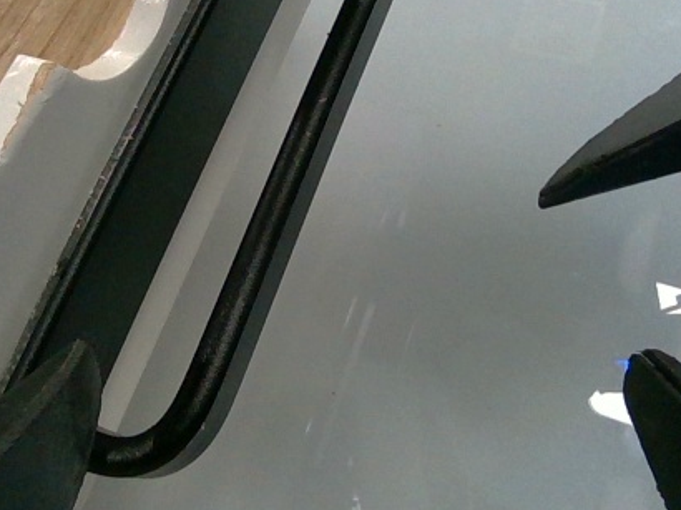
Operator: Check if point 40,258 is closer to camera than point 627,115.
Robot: yes
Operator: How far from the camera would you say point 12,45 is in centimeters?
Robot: 18.7
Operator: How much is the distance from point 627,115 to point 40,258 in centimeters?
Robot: 12.0
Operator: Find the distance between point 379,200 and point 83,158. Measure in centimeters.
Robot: 20.8
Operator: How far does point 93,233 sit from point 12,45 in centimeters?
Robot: 10.4
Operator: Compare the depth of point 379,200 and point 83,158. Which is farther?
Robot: point 379,200
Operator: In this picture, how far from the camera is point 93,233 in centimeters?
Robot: 11.8
